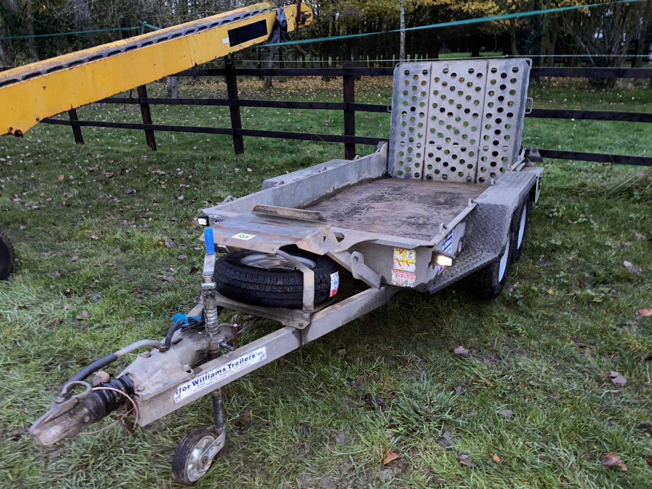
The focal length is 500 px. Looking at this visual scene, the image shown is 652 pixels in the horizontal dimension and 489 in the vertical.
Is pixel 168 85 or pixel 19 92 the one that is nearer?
pixel 19 92

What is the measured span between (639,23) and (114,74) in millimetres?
19296

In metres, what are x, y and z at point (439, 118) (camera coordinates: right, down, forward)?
(1.18, -1.31, 5.19)

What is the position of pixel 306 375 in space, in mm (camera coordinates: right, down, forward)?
(-125, 841, 3207)

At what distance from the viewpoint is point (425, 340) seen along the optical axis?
358cm

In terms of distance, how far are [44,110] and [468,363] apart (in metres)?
4.05

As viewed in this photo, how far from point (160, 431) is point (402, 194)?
3.04 metres

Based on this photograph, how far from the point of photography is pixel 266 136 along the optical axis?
324 inches

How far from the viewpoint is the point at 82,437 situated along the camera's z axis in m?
2.74

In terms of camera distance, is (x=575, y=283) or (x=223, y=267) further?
(x=575, y=283)

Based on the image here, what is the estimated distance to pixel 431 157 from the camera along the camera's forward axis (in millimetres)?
5305

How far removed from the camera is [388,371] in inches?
127

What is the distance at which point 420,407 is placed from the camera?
292cm

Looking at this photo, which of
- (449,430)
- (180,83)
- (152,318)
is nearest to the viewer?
(449,430)

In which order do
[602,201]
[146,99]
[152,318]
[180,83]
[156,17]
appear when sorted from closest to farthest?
[152,318], [602,201], [146,99], [156,17], [180,83]

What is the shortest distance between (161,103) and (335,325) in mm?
7642

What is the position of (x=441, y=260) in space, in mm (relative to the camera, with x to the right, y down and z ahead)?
(653, 93, 2824)

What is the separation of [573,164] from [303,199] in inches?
221

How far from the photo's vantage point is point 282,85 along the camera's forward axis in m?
20.2

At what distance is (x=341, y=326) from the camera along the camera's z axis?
365 centimetres

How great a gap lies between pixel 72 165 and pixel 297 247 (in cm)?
751

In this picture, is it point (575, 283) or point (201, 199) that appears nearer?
point (575, 283)

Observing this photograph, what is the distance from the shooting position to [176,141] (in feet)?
34.2
